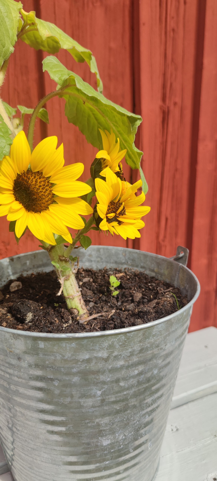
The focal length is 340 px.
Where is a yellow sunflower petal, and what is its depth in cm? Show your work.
Pixel: (21, 152)
Opposite edges: (21, 130), (21, 173)
Apparent size = 173 − 130 = 43 px
Actual size ≈ 4.5 cm
Distance = focal length × actual size ÷ apparent size = 340 × 4.5 ÷ 43 = 35.6 cm
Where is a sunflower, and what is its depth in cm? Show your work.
Pixel: (119, 206)
Opposite edges: (106, 169), (134, 238)
Apparent size = √((134 − 106)² + (238 − 169)²) = 74 px
Actual size ≈ 9.1 cm
Distance = focal length × actual size ÷ apparent size = 340 × 9.1 ÷ 74 = 41.8 cm
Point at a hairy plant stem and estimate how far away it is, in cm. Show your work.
Pixel: (70, 272)
Opposite edges: (77, 232), (80, 319)
Apparent size = √((80 − 77)² + (319 − 232)²) = 87 px
Actual size ≈ 11.8 cm
Distance = focal length × actual size ÷ apparent size = 340 × 11.8 ÷ 87 = 46.1 cm
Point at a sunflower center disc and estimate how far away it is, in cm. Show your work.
Pixel: (33, 191)
Opposite edges: (19, 173), (46, 208)
Apparent size = √((46 − 19)² + (208 − 173)²) = 44 px
Actual size ≈ 4.8 cm
Distance = focal length × actual size ÷ apparent size = 340 × 4.8 ÷ 44 = 37.1 cm
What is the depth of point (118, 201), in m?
0.420
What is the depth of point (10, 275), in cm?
60.2
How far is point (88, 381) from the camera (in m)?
0.380
